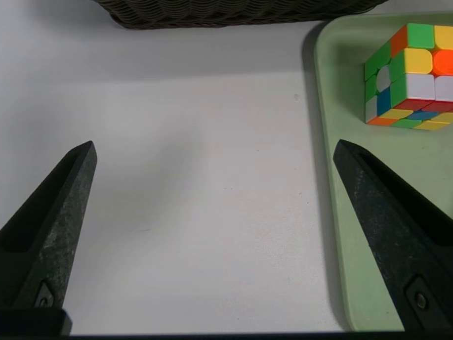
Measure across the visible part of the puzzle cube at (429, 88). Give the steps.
True size ≈ 8.1 cm
Endpoints: (429, 24), (429, 129)
Size in the image = 129 − 24 = 105 px
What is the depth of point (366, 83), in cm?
26.5
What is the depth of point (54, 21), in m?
0.296
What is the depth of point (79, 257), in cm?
25.1
